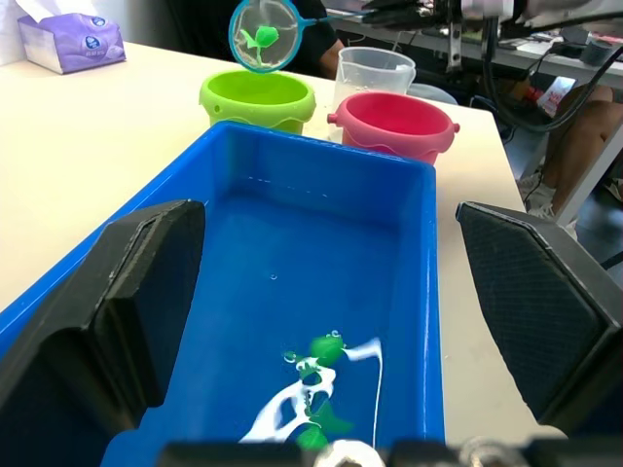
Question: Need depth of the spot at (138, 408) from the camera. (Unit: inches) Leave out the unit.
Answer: 2.6

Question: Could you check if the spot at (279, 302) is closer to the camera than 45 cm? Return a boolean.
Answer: true

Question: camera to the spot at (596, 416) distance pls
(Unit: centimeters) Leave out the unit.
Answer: 5.9

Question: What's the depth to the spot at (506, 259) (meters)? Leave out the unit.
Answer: 0.077

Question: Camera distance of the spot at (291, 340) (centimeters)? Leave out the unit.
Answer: 24.8

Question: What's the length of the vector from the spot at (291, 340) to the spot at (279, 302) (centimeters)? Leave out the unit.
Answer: 3.5

